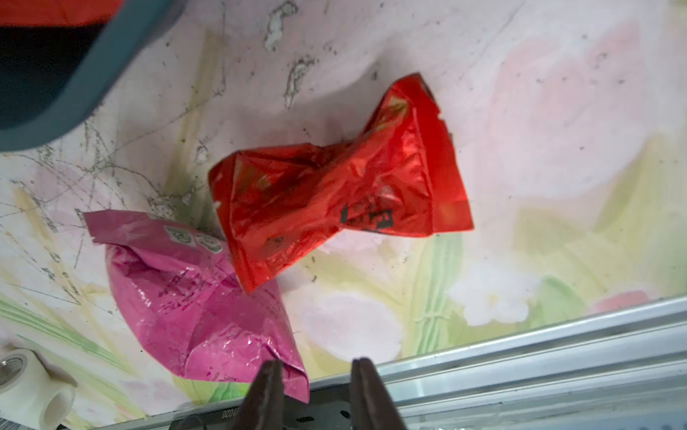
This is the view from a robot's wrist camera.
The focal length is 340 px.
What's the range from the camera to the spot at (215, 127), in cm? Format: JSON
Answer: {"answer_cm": 14.0}
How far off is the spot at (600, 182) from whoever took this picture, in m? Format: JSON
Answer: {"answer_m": 0.141}
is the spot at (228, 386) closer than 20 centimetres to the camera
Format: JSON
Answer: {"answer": false}
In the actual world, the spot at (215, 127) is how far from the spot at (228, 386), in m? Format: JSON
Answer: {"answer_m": 0.211}
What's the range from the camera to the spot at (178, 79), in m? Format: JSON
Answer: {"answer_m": 0.128}
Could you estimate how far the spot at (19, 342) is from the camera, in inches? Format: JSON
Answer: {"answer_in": 10.6}
